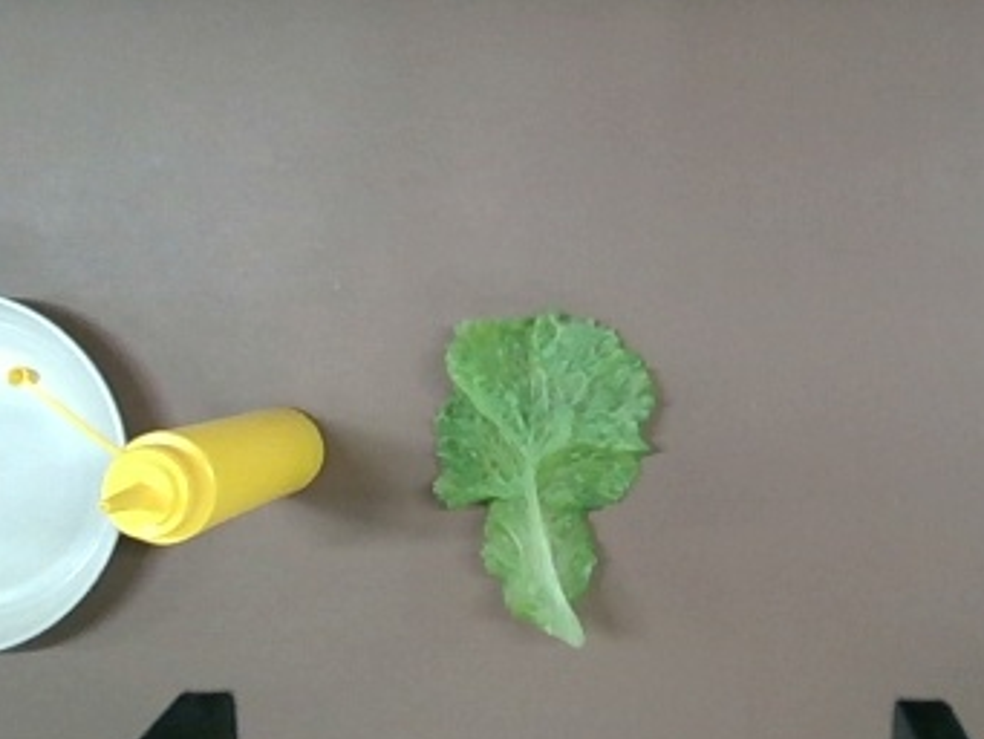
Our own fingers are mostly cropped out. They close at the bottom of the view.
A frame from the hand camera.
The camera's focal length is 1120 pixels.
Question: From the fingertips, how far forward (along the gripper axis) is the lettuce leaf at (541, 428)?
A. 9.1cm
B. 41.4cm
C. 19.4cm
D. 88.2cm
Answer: B.

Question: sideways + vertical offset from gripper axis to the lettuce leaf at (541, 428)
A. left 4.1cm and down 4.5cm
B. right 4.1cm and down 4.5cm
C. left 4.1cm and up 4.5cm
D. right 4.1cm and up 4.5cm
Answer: A.

